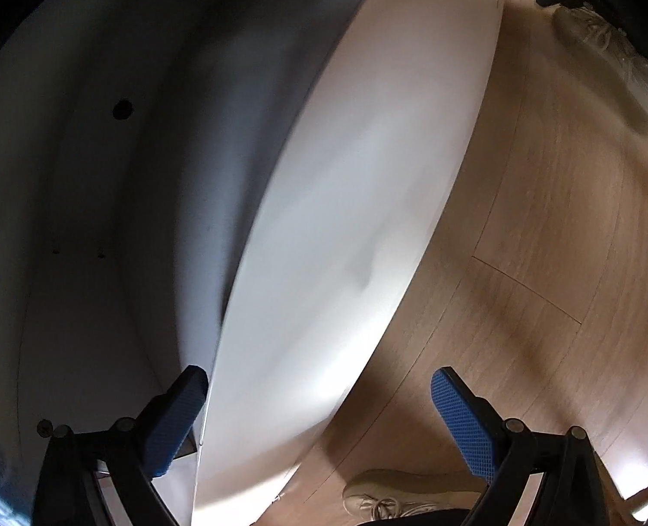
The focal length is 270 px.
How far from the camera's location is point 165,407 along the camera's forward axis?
0.218 ft

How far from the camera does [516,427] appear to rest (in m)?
0.055

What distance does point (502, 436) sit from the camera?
0.053m

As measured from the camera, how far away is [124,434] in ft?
0.161

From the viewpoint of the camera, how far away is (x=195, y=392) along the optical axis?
0.084 m

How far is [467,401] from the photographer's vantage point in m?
0.074

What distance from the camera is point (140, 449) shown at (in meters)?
0.047

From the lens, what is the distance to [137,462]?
41 millimetres
